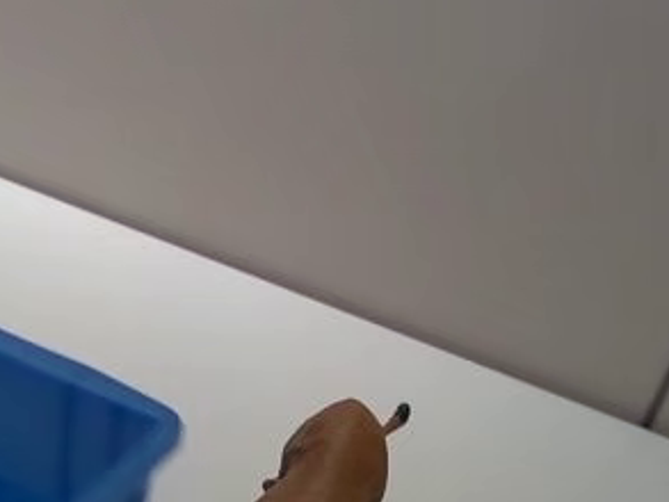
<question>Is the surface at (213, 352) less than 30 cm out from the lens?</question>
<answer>no</answer>
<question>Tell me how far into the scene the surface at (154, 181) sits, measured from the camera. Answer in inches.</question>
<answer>The depth is 24.9 in.</answer>
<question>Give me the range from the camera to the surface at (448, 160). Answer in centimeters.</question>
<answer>It's about 54.9 cm away.</answer>
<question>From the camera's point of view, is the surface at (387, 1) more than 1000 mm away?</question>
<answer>no</answer>
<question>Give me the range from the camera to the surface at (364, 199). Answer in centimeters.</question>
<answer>I'd estimate 57.8 cm.</answer>
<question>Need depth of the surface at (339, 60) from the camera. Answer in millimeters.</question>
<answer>The depth is 554 mm.</answer>
